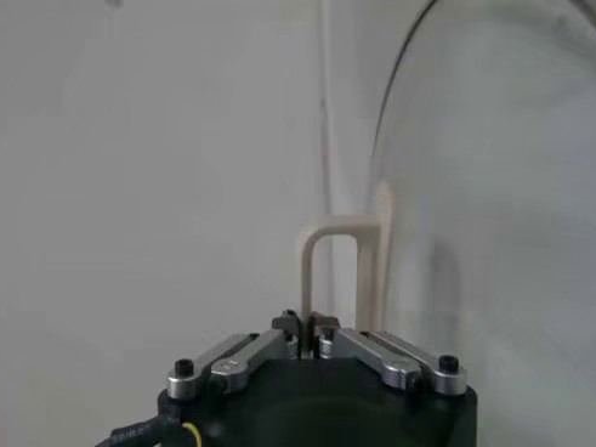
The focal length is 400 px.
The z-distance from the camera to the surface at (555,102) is 144mm.
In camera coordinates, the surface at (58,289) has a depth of 543mm.
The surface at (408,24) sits 256mm from the camera.
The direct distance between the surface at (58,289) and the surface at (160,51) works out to 352mm.
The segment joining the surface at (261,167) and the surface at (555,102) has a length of 423mm.
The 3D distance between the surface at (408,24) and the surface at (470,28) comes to 77mm.
